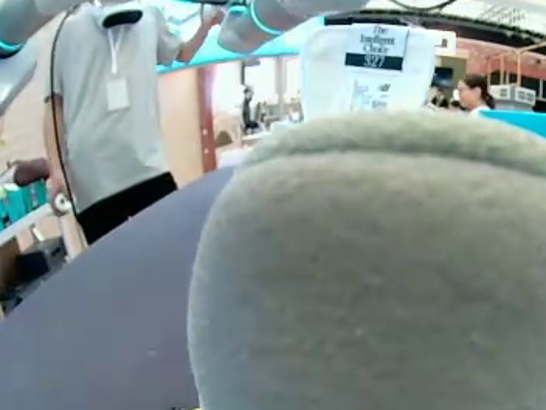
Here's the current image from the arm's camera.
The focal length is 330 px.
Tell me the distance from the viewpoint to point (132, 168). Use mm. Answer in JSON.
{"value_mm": 948}
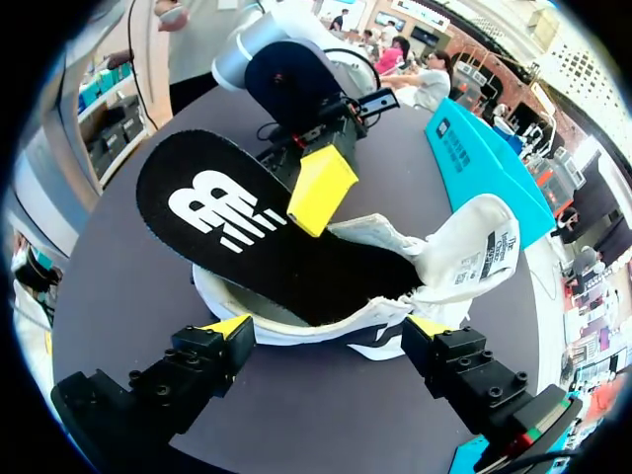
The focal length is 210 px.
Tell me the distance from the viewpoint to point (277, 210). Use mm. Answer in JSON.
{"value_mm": 97}
